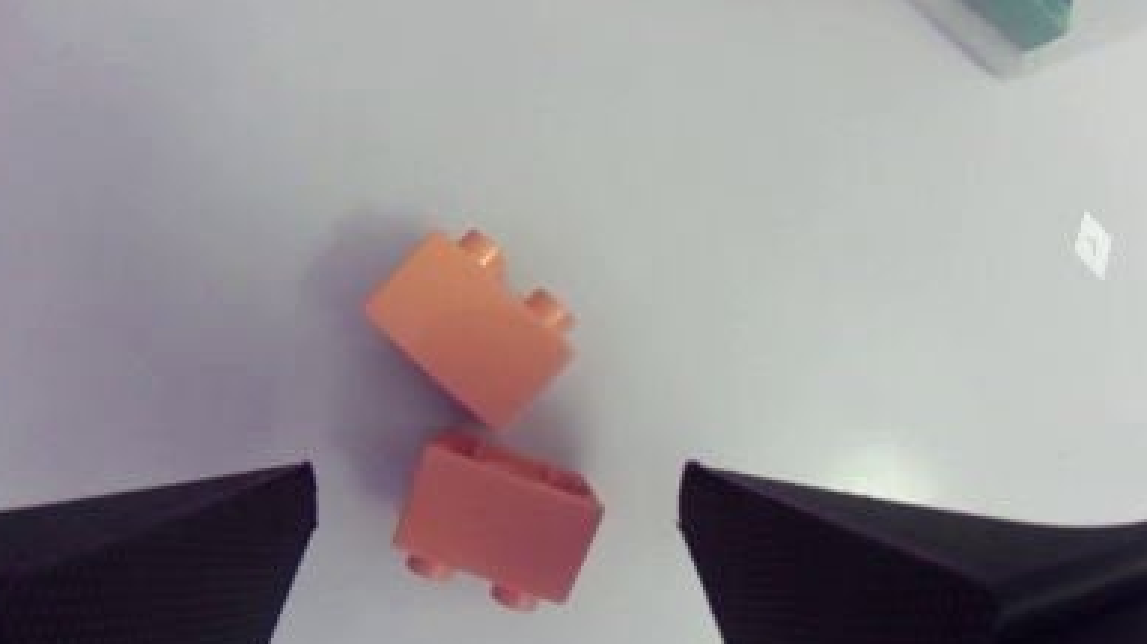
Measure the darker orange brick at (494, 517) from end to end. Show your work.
True size ≈ 3.1 cm
Opposite edges: (412, 485), (584, 553)
Apparent size = √((584 − 412)² + (553 − 485)²) = 185 px
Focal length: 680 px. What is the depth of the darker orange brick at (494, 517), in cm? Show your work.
Distance from the camera = focal length × true size ÷ apparent size = 680 × 3.1 ÷ 185 = 11.4 cm
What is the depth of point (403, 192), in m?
0.145
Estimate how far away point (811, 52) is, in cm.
14.9
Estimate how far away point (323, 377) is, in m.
0.141
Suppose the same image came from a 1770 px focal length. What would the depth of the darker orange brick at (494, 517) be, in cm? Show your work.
Distance from the camera = focal length × true size ÷ apparent size = 1770 × 3.1 ÷ 185 = 29.7 cm
